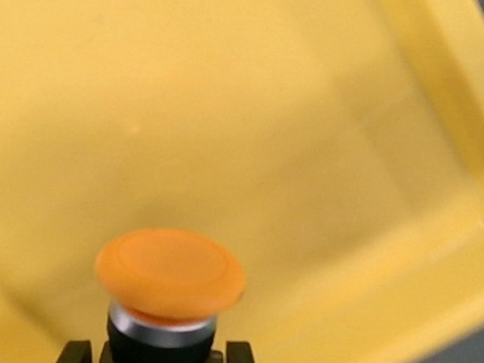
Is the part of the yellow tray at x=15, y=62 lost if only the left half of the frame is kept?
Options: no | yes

no

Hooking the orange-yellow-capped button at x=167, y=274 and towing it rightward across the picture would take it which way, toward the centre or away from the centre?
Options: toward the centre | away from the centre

toward the centre

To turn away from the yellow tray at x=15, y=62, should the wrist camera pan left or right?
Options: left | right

right

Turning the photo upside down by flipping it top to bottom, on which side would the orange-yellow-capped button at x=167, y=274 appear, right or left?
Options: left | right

left

